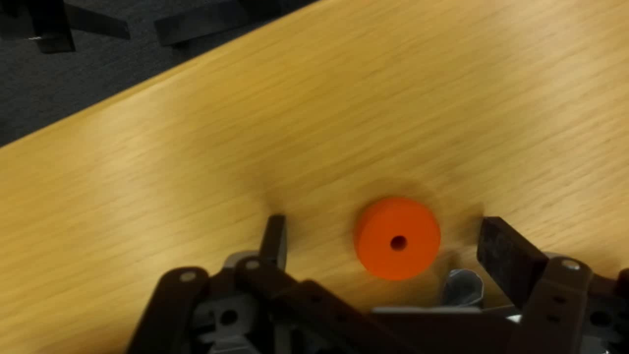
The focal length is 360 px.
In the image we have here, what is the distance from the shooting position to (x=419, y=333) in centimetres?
8.8

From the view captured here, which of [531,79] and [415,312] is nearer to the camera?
[415,312]

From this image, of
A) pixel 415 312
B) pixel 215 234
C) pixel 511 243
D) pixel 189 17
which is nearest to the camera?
pixel 415 312

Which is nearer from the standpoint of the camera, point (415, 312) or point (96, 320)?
point (415, 312)

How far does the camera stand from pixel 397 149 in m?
0.151

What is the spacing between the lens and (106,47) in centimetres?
112.0

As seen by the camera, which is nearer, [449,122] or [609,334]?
[609,334]

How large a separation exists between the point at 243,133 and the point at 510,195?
0.389 feet

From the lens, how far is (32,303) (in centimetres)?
16.5

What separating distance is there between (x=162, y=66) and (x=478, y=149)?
1183 mm

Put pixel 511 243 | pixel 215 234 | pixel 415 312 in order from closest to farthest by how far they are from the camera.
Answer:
pixel 415 312, pixel 511 243, pixel 215 234

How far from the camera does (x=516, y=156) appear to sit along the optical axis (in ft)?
0.503

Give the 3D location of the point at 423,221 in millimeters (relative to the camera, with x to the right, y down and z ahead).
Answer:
(45, 18, 150)

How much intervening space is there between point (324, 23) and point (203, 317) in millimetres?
110

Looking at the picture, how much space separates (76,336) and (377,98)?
17.6cm

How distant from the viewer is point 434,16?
0.137m

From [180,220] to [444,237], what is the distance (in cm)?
11.8

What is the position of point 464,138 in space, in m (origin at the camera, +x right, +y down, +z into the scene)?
(0.062, -0.017, 0.150)

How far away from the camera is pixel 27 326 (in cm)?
16.8

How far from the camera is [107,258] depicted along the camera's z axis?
160mm

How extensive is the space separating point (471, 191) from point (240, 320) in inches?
4.28

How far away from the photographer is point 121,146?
0.147 meters

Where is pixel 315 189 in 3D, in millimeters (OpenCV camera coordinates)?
(0, 4, 155)
